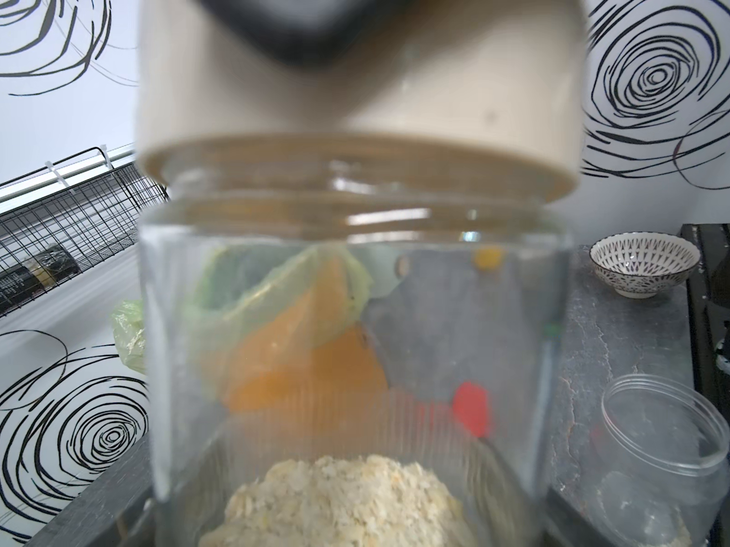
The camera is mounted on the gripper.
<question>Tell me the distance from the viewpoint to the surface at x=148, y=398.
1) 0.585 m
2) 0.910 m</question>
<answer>1</answer>
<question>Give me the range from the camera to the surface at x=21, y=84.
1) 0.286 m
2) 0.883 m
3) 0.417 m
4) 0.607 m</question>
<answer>3</answer>
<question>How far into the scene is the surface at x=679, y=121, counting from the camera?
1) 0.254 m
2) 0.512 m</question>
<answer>2</answer>
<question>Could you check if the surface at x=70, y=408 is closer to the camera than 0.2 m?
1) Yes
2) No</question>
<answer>2</answer>
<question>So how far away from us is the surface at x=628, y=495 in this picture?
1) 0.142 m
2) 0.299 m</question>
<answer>2</answer>
